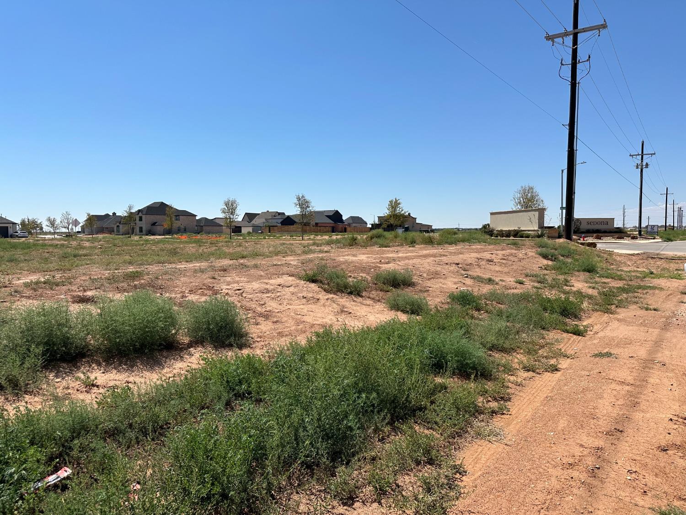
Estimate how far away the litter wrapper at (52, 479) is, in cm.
350.2
